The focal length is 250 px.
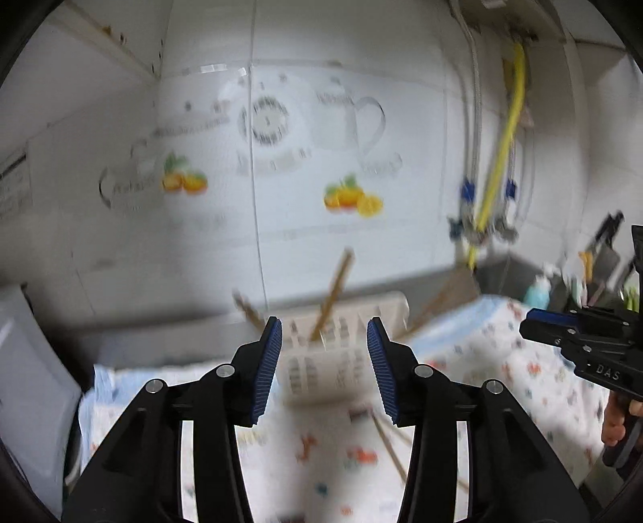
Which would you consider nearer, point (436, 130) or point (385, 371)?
point (385, 371)

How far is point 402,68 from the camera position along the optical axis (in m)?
0.295

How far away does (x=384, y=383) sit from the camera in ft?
0.264

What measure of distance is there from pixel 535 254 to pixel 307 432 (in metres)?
0.672

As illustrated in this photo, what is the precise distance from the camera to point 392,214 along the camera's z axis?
40.0 cm

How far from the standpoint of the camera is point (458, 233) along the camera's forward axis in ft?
1.487

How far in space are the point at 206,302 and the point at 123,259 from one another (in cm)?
15.3

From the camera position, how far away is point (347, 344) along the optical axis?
27.6 centimetres

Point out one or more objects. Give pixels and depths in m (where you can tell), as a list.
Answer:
- white box (28,381)
- cream slotted utensil holder (342,345): 0.275 m

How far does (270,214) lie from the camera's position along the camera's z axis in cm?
33.6

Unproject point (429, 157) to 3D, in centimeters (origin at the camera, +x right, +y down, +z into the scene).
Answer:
(18.2, -17.9, 37.7)

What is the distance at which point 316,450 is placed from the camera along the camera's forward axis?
261 millimetres

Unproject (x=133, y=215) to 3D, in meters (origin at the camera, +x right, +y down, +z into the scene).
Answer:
(-0.267, -0.062, 0.266)

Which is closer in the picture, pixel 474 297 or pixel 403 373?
pixel 403 373

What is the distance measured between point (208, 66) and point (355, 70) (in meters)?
0.205

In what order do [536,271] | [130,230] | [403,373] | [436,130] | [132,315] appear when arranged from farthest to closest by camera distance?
[536,271]
[436,130]
[132,315]
[130,230]
[403,373]

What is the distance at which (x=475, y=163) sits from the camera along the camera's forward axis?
368mm

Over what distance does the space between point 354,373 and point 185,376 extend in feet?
0.898
